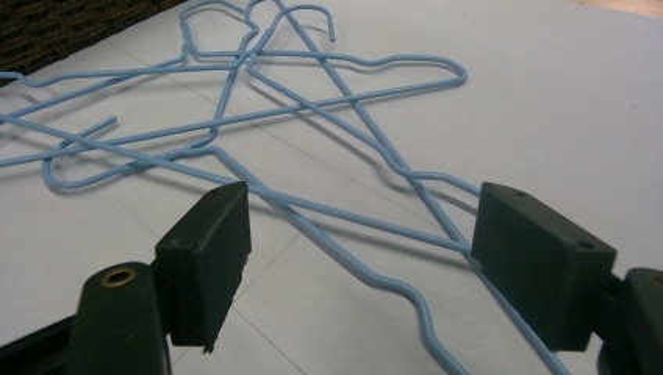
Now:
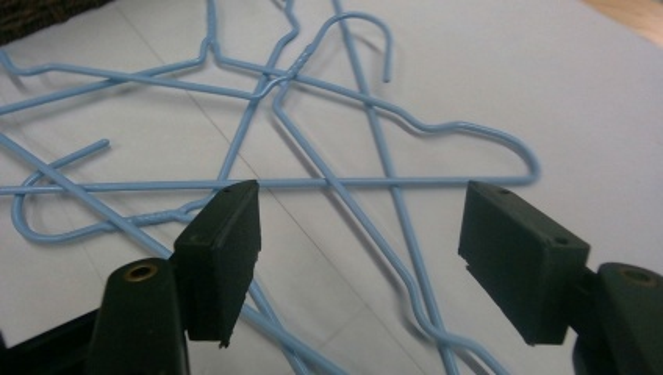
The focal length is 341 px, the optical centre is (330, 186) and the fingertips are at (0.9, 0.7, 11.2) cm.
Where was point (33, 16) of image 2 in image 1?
[41, 53]
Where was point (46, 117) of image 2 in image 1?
[59, 116]
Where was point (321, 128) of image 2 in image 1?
[289, 80]
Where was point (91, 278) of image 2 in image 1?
[116, 208]
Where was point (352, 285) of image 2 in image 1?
[336, 168]
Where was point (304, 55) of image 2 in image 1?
[264, 36]
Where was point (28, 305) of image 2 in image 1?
[65, 235]
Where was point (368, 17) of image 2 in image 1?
[308, 7]
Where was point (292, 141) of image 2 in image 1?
[266, 92]
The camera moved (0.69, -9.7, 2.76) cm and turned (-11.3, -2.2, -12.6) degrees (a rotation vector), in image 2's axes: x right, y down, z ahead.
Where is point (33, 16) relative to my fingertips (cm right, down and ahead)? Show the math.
In image 1: (41, 53)
Lens distortion: small
With the camera's turn undone = (41, 53) rotated by (11.3, 2.2, 12.6) degrees = (75, -93)
Parallax in y = -93 − 16 = -109 px
Pixels from centre = -93 − 186 = -279 px
Depth = (focal length × move down − pixels from centre × move ahead) ÷ parallax = (341 × (-9.7) − (-279) × 2.76) ÷ (-109) = (-3307.7 − (-770.04)) ÷ (-109) = -2537.66 ÷ (-109) = 23.3 cm
Right of the camera ≈ -20.5 cm
Down from the camera ≈ -11.7 cm
Offset = (right, down, depth) − fingertips = (-20.5, -11.7, 23.3) − (0.9, 0.7, 11.2) = (-21.4, -12.4, 12.1) cm
Is that point where the fingertips would close? no
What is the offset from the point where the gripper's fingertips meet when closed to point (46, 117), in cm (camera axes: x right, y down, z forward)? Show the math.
In image 1: (59, 116)
Lens distortion: small
With the camera's turn undone = (59, 116) rotated by (11.3, 2.2, 12.6) degrees = (89, -15)
Parallax in y = -15 − 117 = -132 px
Pixels from centre = -15 − 186 = -201 px
Depth = (focal length × move down − pixels from centre × move ahead) ÷ parallax = (341 × (-9.7) − (-201) × 2.76) ÷ (-132) = (-3307.7 − (-554.76)) ÷ (-132) = -2752.94 ÷ (-132) = 20.9 cm
Right of the camera ≈ -17.6 cm
Down from the camera ≈ -4.3 cm
Offset = (right, down, depth) − fingertips = (-17.6, -4.3, 20.9) − (0.9, 0.7, 11.2) = (-18.5, -5.0, 9.7) cm
Is that point where the fingertips would close? no
